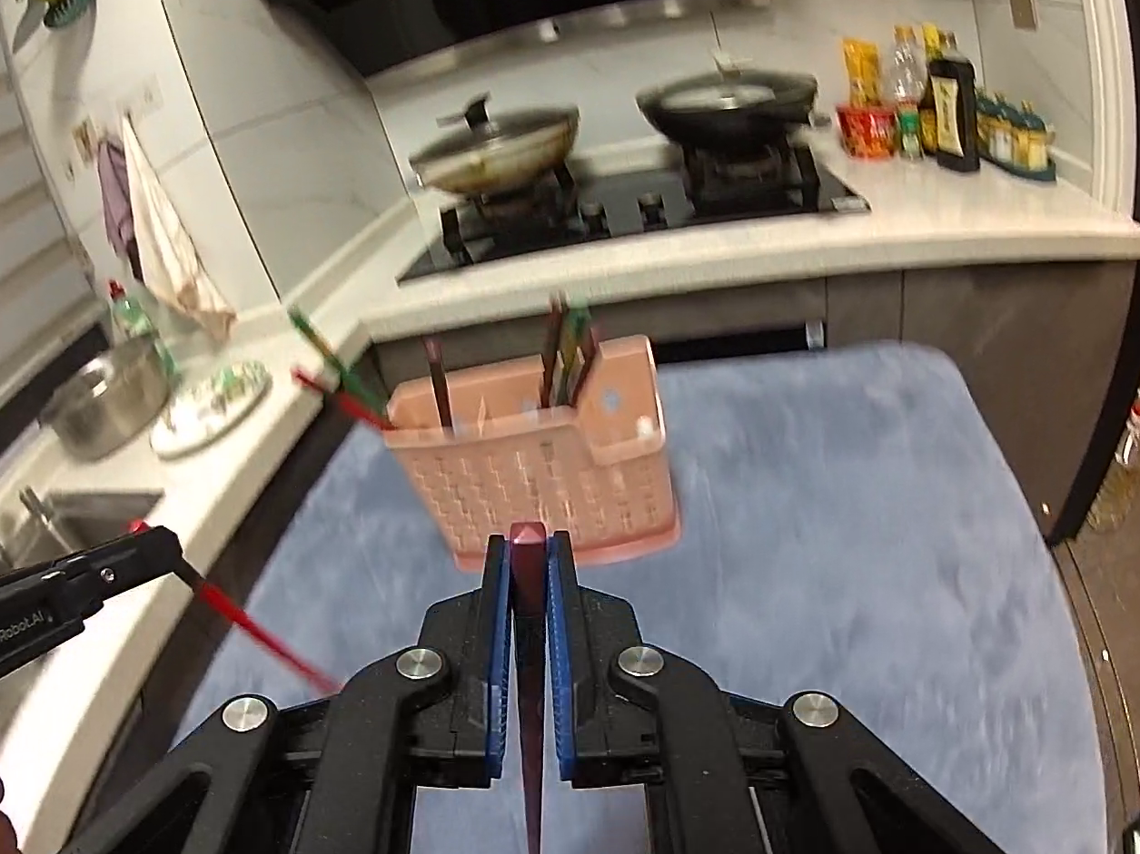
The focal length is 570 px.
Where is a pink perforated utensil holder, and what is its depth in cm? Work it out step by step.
Position in the image: (584, 470)
Edge pixels: (416, 489), (665, 440)
Apparent size = sqrt((665 - 416)^2 + (489 - 440)^2) = 254 px
Physical size: about 17.8 cm
Depth = focal length * physical size / apparent size = 570 * 17.8 / 254 = 39.9 cm
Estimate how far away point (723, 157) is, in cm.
85.4
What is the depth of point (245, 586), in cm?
56.3
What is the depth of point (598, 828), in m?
0.26
